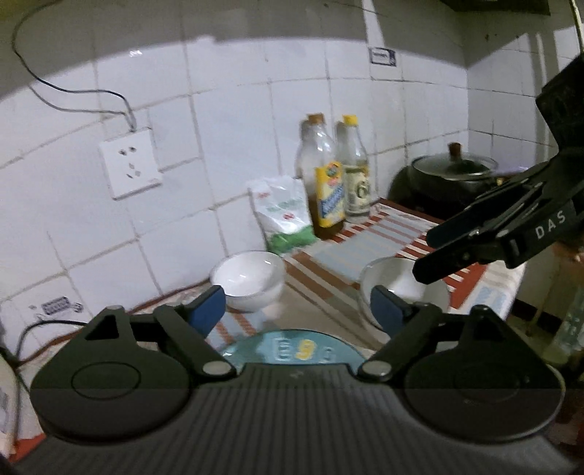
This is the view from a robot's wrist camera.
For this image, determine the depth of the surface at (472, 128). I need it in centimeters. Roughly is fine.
102

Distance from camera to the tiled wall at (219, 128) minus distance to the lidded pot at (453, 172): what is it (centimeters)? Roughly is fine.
-14

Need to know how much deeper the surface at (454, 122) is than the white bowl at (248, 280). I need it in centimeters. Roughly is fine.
48

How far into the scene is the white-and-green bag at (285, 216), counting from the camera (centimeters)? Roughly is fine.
53

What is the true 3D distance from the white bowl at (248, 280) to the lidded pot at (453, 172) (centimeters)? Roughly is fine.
53

